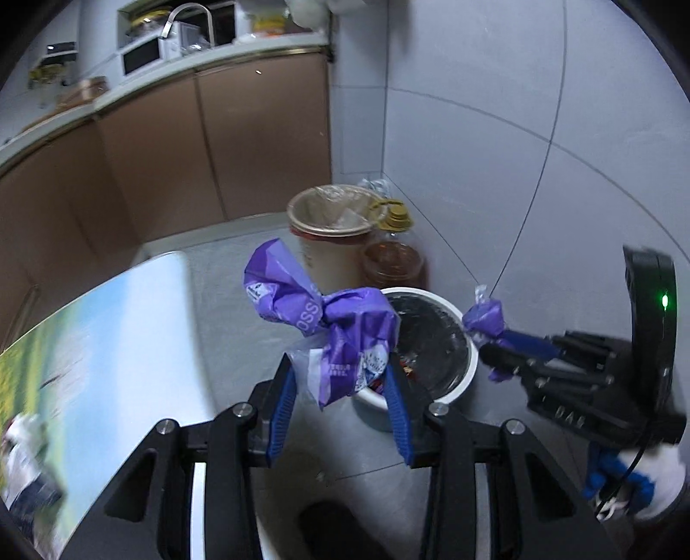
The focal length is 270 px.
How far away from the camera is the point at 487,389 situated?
488 mm

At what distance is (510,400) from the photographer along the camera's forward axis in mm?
412

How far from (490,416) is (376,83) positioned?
0.941 m

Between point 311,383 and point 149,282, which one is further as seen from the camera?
point 149,282

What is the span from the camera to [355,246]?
26.22 inches

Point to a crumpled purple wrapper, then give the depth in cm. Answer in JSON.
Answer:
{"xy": [328, 328], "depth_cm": 11.9}

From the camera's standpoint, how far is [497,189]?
0.359 m

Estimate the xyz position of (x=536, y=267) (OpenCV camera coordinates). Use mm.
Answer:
(287, -34, 314)

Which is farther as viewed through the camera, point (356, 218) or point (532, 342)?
point (356, 218)

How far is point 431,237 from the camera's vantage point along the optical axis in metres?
0.628

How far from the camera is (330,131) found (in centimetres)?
85.8

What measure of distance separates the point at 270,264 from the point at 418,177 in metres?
0.617

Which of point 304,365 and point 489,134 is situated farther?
point 489,134

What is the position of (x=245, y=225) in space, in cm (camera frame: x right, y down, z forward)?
(-41.6, -28.0, 106.9)

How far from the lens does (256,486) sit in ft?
1.504

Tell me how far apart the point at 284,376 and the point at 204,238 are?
115.9 cm

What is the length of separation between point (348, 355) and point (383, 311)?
26 millimetres

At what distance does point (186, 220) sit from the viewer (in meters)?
0.970
